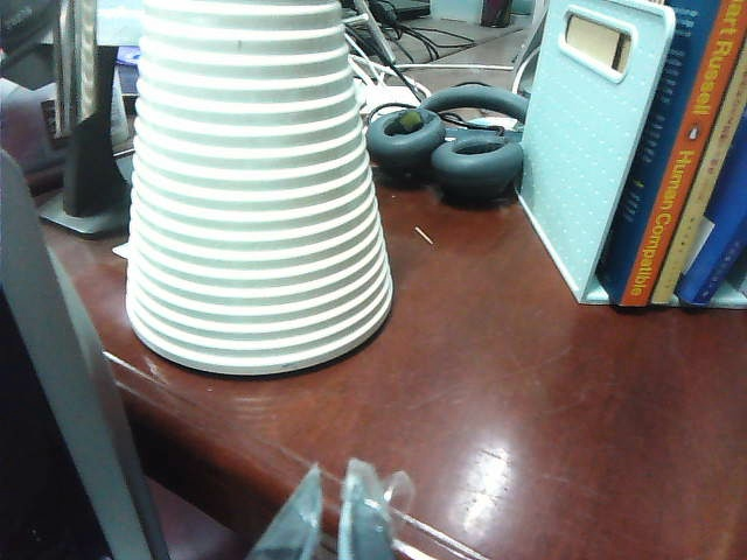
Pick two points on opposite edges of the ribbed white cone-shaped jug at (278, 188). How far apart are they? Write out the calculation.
Real size ≈ 13.2 cm
Edges: (133, 188), (374, 188)
Size in the image = 374 - 133 = 241 px
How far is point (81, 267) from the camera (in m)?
0.39
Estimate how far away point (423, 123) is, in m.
0.54
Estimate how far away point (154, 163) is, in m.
0.27
